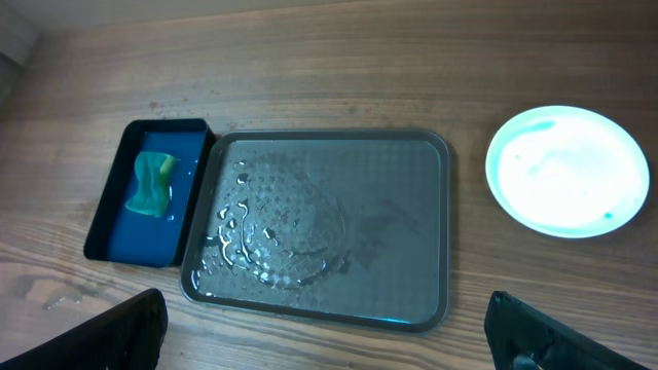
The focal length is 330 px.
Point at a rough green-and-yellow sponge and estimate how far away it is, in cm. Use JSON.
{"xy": [147, 204], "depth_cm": 56.7}
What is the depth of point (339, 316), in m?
0.463
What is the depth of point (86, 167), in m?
0.680
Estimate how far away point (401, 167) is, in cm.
51.6
